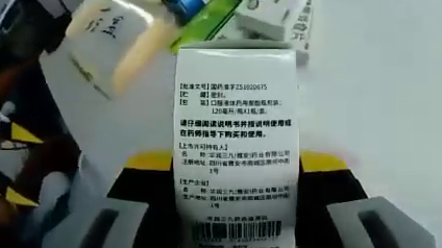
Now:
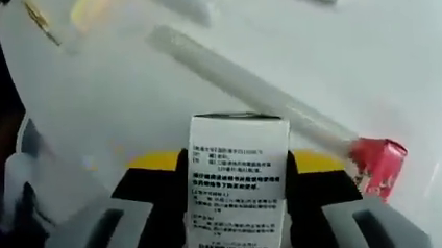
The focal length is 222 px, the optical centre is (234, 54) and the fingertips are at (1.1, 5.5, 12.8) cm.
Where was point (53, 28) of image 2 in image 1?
[100, 84]
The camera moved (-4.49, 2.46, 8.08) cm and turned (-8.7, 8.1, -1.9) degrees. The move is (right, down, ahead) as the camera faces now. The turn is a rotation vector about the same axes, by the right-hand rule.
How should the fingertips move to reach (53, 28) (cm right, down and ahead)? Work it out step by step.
In image 1: (100, 84)
Lens distortion: too large to triangulate
Depth by eye ≈ 18.8 cm
Right of the camera ≈ -20.4 cm
Down from the camera ≈ -2.9 cm
Offset = (right, down, depth) − fingertips = (-20.4, -2.9, 18.8) − (1.1, 5.5, 12.8) = (-21.5, -8.4, 6.0) cm
If I closed now, would that point be between the fingertips? no
